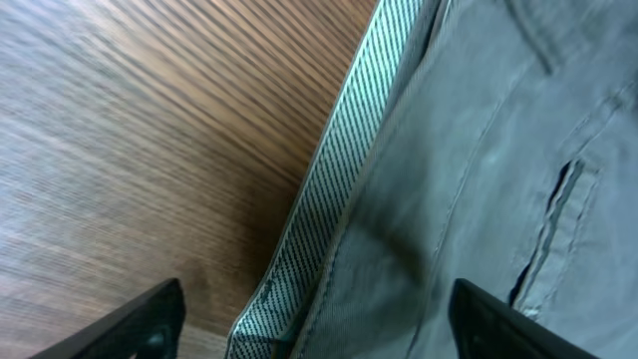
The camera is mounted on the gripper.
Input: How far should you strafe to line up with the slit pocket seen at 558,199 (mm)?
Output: Right: 130 mm
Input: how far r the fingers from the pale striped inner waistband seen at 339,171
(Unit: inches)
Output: 1.9 in
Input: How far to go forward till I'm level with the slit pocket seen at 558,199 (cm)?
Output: 8.1 cm
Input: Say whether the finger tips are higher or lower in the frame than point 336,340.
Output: Higher
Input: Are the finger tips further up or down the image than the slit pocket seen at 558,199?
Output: Down
